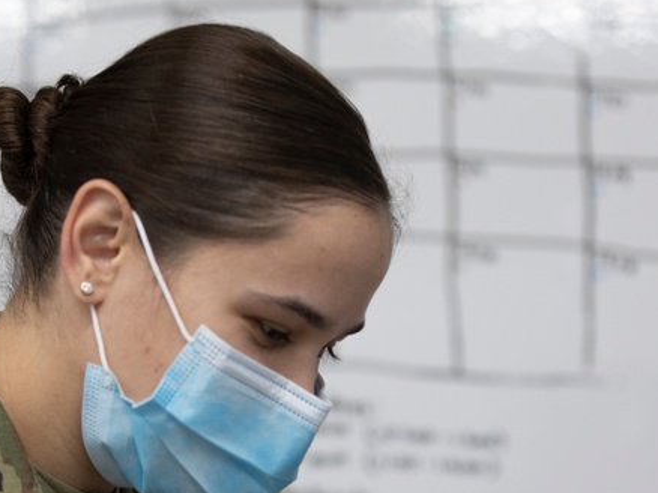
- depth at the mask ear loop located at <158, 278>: 46.0in.
